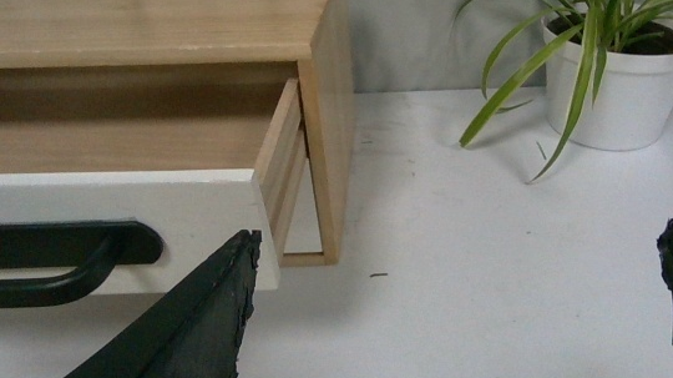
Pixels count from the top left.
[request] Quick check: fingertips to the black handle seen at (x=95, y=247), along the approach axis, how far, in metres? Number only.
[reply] 0.103
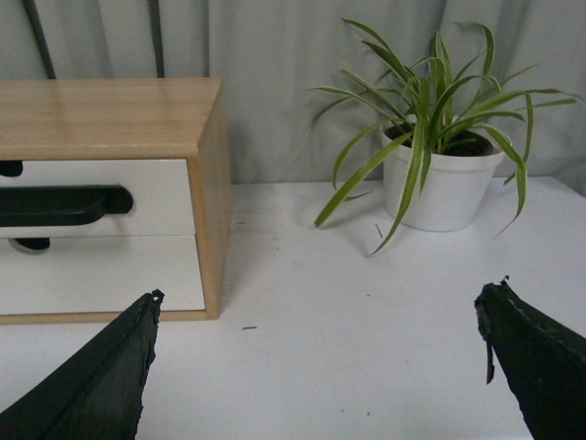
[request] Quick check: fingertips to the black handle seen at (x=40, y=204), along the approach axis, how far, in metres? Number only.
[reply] 0.210
